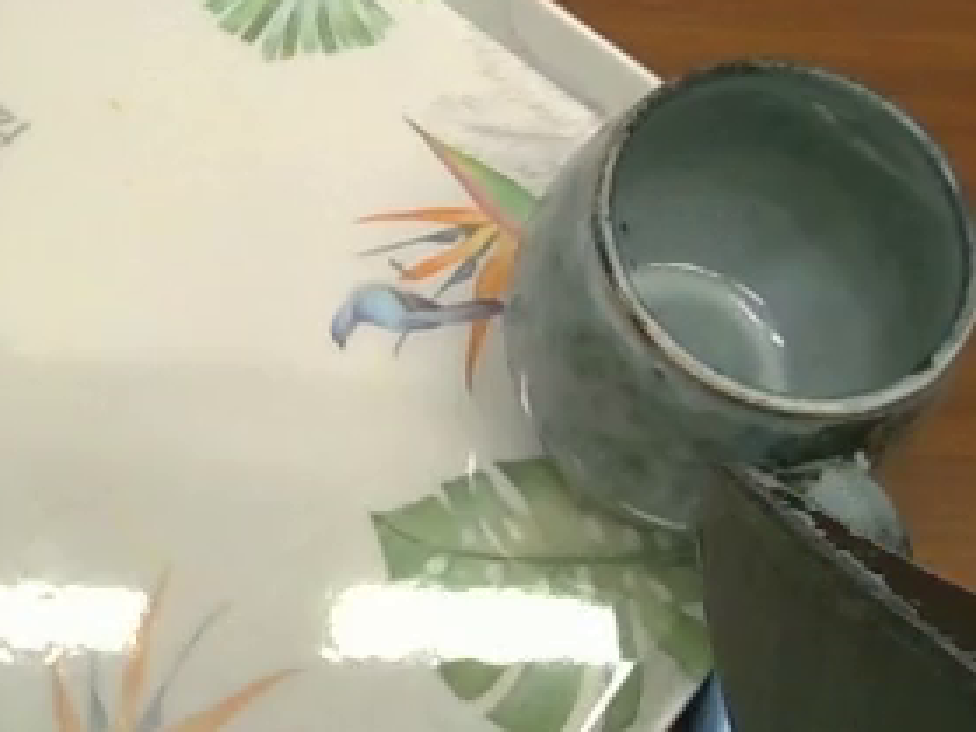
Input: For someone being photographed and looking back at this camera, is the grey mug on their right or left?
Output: left
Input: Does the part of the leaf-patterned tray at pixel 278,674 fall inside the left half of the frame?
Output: yes
